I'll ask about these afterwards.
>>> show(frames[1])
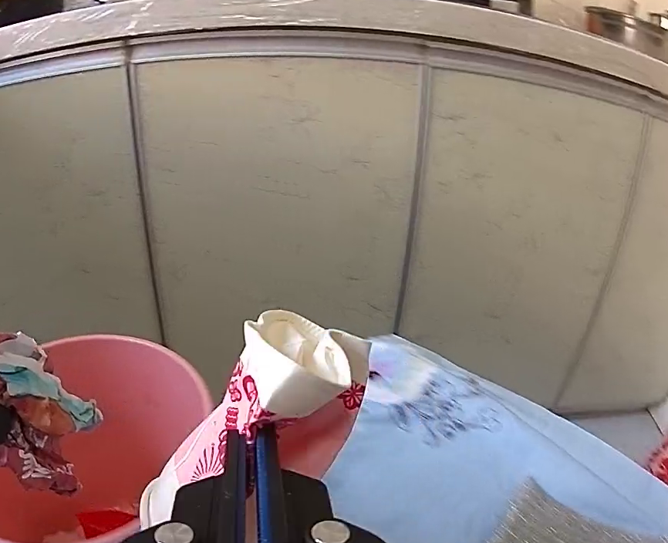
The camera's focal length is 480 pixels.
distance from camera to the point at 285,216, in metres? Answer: 0.688
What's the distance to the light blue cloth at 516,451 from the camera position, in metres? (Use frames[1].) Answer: 0.314
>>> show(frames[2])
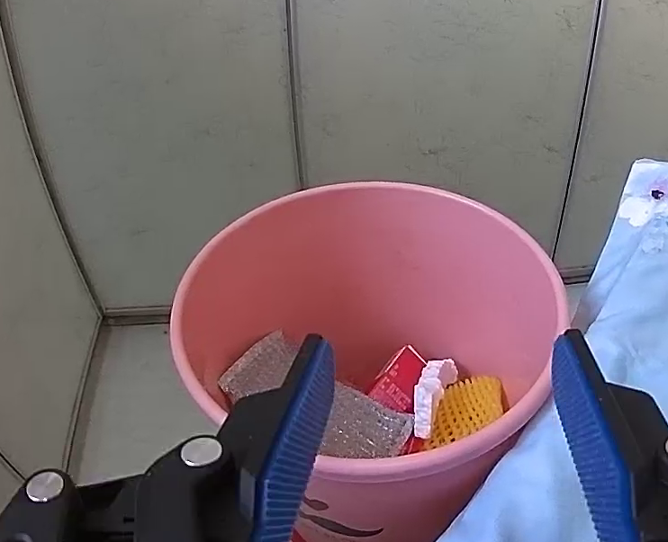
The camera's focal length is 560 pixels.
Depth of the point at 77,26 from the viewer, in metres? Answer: 0.592
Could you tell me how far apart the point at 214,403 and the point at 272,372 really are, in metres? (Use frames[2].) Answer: 0.133
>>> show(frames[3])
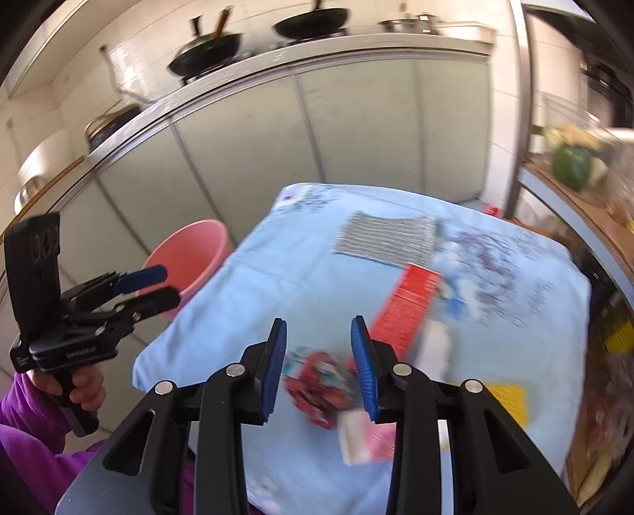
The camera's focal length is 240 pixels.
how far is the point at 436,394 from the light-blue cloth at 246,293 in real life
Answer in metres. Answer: 0.290
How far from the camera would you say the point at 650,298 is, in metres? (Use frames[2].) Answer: 0.292
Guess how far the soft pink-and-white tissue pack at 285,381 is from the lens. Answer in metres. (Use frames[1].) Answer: 0.112
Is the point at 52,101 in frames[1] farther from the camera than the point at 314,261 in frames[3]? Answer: yep
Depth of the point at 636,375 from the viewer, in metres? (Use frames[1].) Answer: 0.917
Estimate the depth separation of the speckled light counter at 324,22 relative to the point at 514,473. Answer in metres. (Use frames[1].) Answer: 0.244
